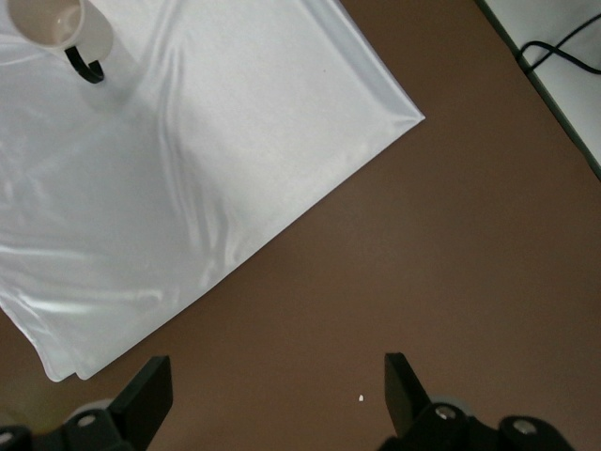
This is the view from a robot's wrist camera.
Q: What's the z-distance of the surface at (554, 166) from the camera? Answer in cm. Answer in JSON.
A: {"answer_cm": 57.5}
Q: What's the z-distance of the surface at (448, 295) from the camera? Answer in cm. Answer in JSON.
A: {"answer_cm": 58.9}
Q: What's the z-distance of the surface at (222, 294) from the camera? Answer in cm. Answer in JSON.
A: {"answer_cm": 57.6}
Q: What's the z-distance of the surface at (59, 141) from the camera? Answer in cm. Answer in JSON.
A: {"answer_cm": 54.4}
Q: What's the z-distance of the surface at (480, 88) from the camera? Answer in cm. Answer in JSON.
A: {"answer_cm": 56.0}
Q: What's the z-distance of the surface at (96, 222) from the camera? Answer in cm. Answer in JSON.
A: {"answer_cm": 55.8}
